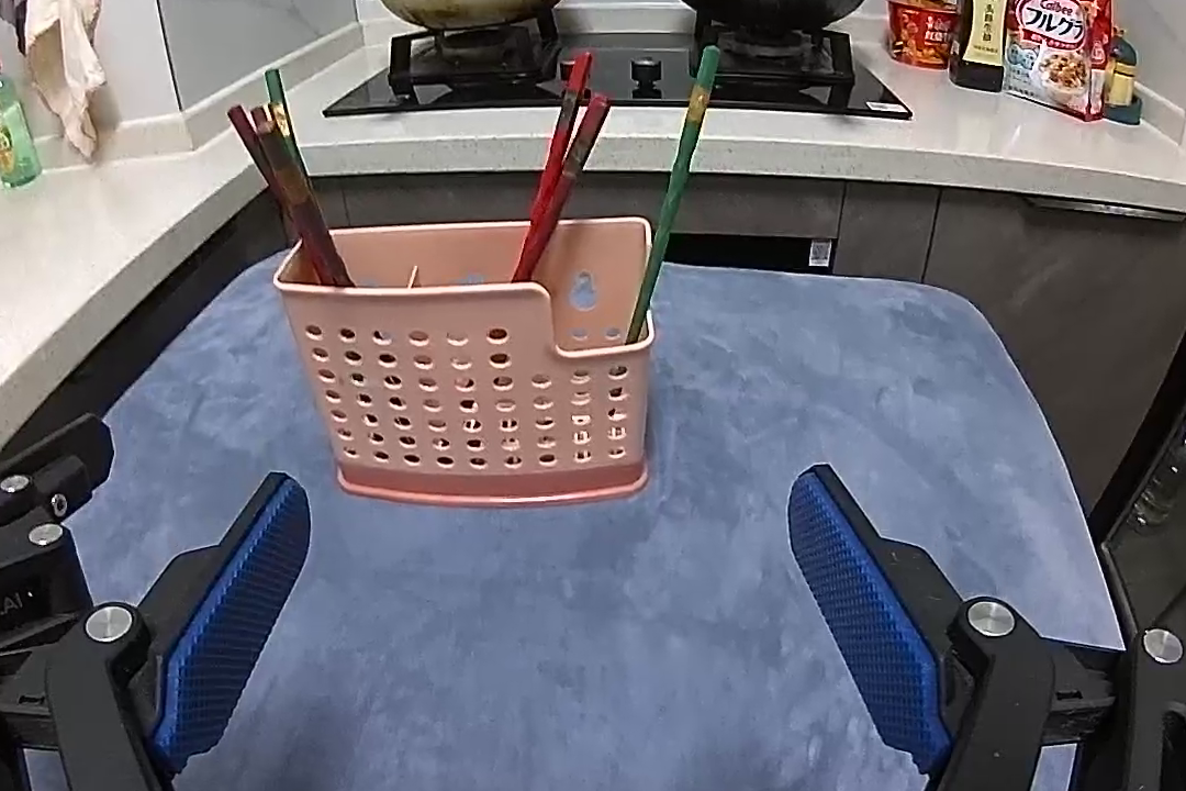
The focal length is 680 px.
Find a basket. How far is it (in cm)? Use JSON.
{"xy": [458, 388], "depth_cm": 33.5}
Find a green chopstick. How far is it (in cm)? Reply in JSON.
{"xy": [708, 60], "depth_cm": 31.1}
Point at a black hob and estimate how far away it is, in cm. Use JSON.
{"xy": [513, 66], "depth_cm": 93.6}
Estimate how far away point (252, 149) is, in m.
0.328
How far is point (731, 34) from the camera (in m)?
0.897
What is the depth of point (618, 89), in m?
0.835
